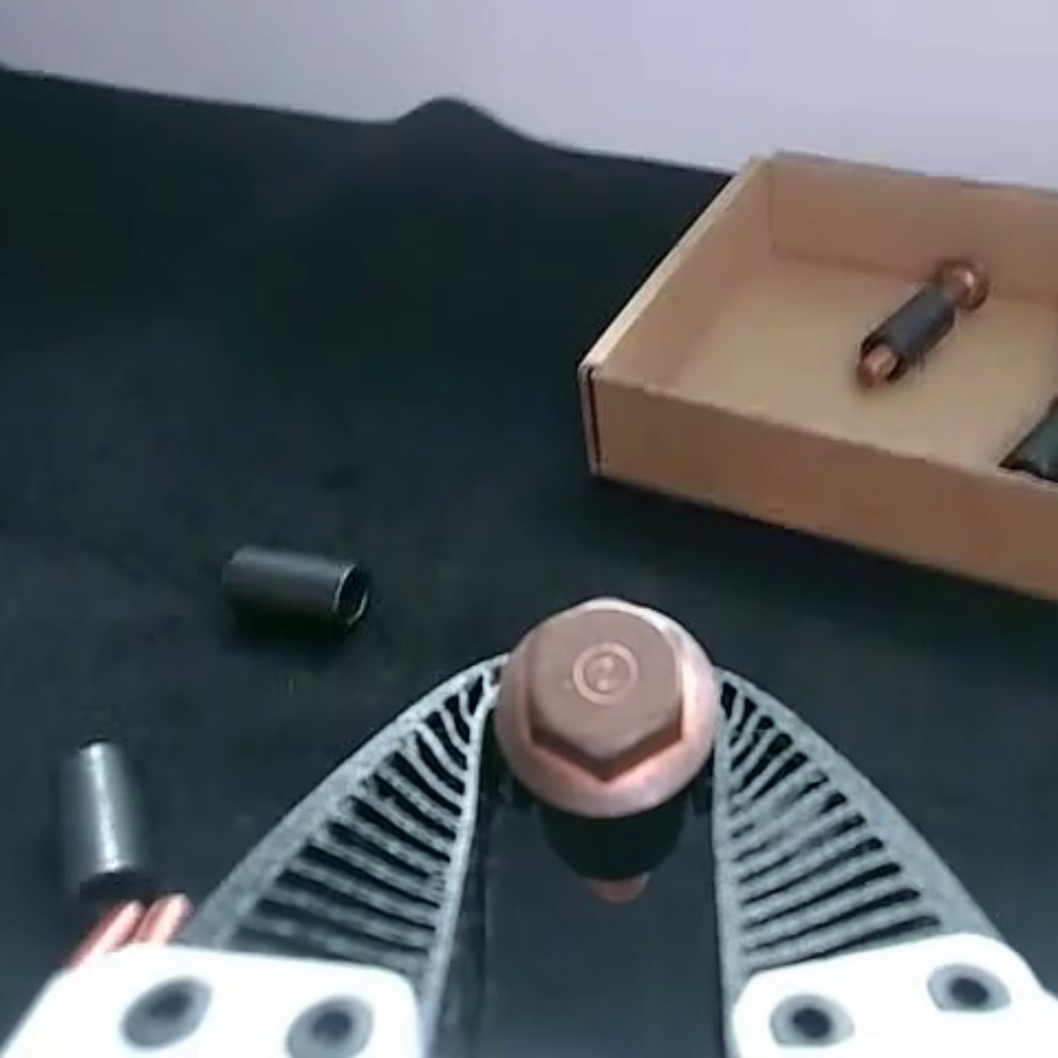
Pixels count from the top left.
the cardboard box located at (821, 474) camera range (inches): 10.7
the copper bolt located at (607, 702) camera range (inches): 4.3
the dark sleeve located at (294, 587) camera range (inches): 10.4
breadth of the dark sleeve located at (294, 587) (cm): 1.7
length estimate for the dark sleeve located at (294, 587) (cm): 3.7
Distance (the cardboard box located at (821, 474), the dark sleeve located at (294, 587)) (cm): 14.4
